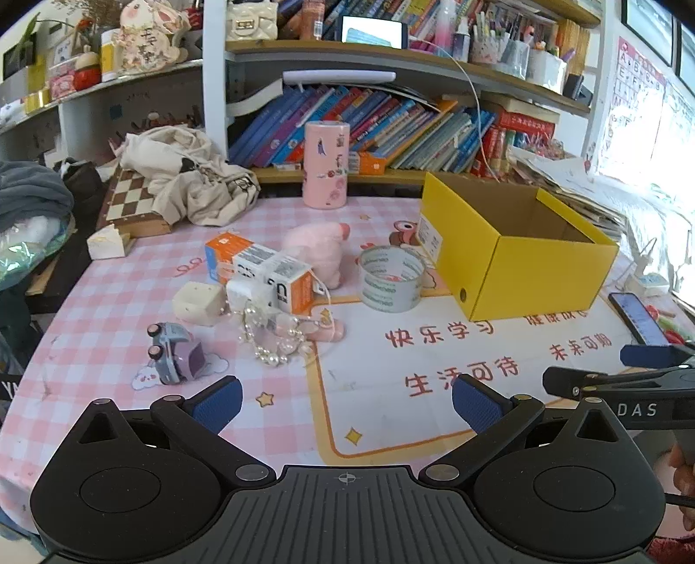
Operator: I'd like the distance from the camera to the surface at x=381, y=322. [inches] Answer in a sentence.
Robot: From the lens, the surface at x=381, y=322 is about 14.5 in away.
Operator: Give the pixel coordinates of a cream cube.
Robot: x=198, y=303
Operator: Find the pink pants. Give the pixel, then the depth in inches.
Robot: I can't spot any pink pants.
Operator: From where this photo was taken, how far away is the orange-white carton at x=265, y=269 in inches? Answer in a sentence.
Robot: The orange-white carton at x=265, y=269 has a depth from the camera of 13.5 in.
Operator: Compute the depth of the surface at x=330, y=264 in camera coordinates. [inches] Tell me briefly.
Robot: The surface at x=330, y=264 sits 14.8 in from the camera.
